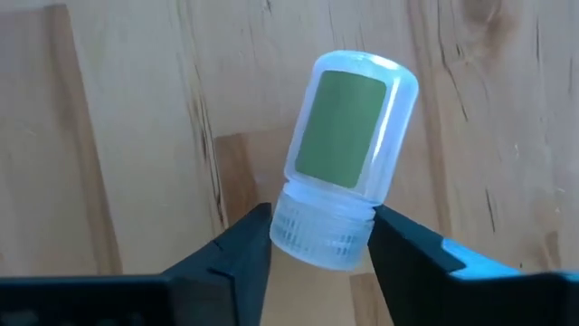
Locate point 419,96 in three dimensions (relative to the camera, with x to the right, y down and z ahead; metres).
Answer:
(0.047, -0.025, 0.111)

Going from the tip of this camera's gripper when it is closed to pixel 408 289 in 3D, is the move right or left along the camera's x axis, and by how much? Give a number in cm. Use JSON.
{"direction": "right", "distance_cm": 1.8}

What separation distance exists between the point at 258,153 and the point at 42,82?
8.4 cm

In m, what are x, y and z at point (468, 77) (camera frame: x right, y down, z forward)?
(0.066, -0.033, 0.111)

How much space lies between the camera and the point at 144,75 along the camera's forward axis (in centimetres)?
10.8

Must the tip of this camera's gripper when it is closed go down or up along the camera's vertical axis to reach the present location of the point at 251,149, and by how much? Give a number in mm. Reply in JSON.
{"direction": "up", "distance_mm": 24}

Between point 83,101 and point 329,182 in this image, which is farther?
point 83,101

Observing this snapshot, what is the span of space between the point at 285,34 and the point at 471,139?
0.08 meters

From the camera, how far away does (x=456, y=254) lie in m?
0.07

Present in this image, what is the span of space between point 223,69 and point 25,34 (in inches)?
2.84

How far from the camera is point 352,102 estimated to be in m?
0.08

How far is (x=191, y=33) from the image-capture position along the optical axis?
0.11 meters

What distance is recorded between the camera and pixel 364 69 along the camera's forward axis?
0.266 feet

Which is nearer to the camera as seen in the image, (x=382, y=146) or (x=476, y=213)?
(x=382, y=146)

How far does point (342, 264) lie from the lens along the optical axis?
89 millimetres

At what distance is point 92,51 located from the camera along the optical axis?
0.11 m

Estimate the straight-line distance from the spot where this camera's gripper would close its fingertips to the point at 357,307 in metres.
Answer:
0.04

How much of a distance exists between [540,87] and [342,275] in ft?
0.35

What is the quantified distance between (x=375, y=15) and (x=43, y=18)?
121 millimetres

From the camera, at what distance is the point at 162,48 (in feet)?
0.35

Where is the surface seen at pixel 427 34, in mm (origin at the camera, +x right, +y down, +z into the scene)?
(50, -48, 109)

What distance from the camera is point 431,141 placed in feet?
0.37

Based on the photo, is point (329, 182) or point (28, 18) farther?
point (28, 18)

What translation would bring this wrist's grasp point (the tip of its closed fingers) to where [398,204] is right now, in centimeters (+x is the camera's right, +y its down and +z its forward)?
(3.0, -0.3, 0.4)

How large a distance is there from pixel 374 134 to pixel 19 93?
127 mm
